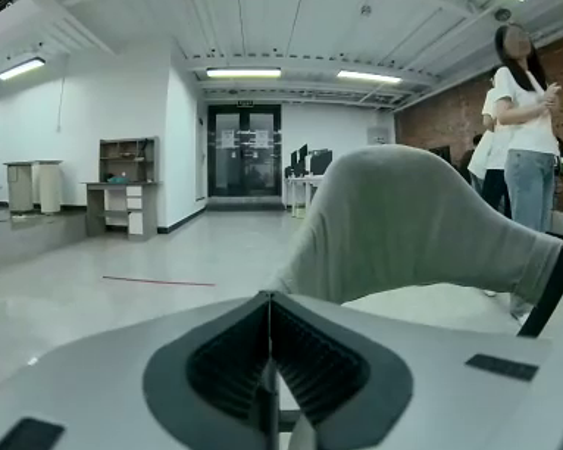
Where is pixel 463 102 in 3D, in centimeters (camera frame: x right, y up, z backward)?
(328.3, 199.6, -291.0)

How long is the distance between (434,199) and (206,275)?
64.70 inches

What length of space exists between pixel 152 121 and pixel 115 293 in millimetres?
2274

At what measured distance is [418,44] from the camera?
8.069ft

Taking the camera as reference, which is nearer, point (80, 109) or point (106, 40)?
point (106, 40)

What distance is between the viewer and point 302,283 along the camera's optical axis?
0.856ft

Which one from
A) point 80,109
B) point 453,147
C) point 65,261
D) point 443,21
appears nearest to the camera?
point 65,261

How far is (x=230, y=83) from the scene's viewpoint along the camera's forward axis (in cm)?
368.3

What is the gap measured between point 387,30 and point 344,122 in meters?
2.165

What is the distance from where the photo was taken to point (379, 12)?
1883mm

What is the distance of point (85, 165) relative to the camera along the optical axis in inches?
94.18

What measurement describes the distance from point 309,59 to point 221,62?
5.074ft

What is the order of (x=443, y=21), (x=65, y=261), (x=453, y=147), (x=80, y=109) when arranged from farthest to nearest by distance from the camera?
(x=453, y=147), (x=80, y=109), (x=443, y=21), (x=65, y=261)

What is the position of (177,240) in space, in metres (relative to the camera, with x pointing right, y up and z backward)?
(-1.278, -0.220, -2.571)

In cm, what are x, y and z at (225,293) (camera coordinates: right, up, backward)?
(-36.8, -46.7, -145.6)

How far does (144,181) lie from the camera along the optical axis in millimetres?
2365

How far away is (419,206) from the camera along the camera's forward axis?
1.225 ft

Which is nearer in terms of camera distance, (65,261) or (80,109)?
(65,261)

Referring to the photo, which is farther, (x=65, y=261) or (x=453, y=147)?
(x=453, y=147)

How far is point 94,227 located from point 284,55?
3.956 metres

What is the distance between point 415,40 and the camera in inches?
93.18

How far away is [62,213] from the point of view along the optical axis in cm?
218.0

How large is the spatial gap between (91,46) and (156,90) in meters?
1.545
